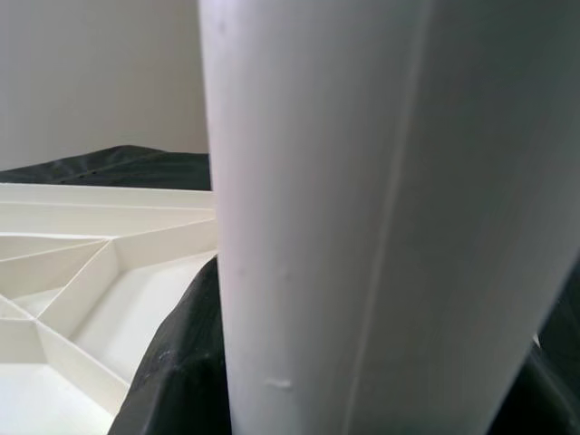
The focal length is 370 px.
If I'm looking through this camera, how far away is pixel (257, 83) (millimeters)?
Close to 42 mm.

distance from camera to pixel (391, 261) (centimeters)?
4.7 cm, roughly.

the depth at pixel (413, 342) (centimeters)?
It's about 5.3 cm away.

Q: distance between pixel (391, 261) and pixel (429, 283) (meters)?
Straight line: 0.006 m.

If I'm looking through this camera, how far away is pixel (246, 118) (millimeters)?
About 45 mm.

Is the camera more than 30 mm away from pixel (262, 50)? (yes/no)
yes

